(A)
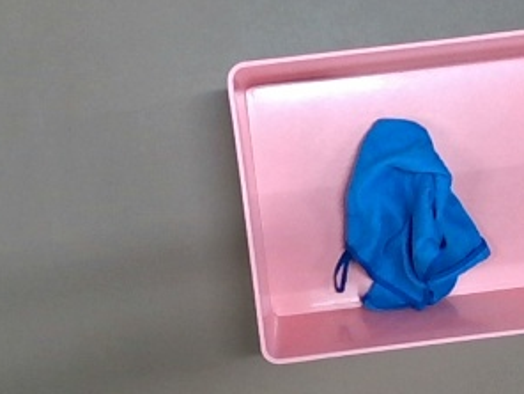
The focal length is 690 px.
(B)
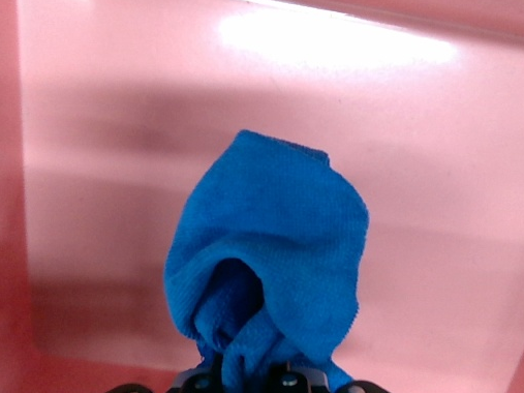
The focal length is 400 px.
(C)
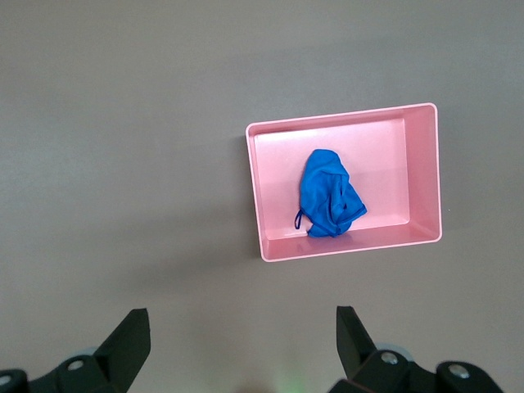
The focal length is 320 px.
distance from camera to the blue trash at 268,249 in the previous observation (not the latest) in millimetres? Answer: 120
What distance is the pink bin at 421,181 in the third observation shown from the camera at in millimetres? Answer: 586
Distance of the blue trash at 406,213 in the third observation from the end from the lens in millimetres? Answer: 602
